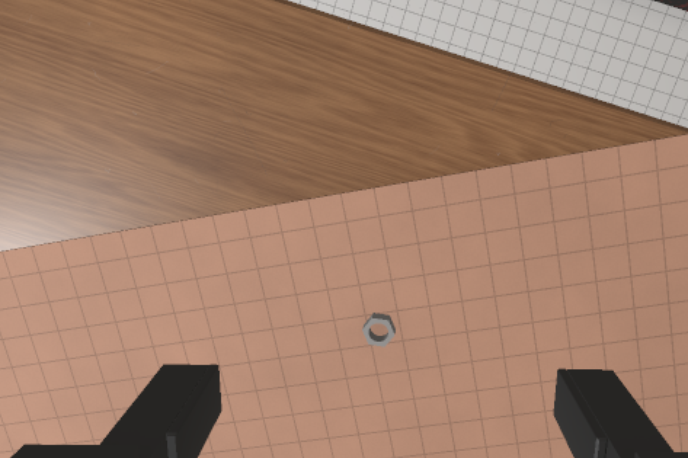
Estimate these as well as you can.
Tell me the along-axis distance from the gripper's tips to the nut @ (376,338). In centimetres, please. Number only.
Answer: 10.7
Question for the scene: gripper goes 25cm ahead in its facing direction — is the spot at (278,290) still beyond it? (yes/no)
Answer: no
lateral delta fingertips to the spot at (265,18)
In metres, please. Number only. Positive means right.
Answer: -0.052
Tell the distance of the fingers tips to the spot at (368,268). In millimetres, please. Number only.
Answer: 112
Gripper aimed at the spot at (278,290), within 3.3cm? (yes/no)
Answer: no
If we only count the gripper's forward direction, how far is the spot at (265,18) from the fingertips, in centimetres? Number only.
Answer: 11.9
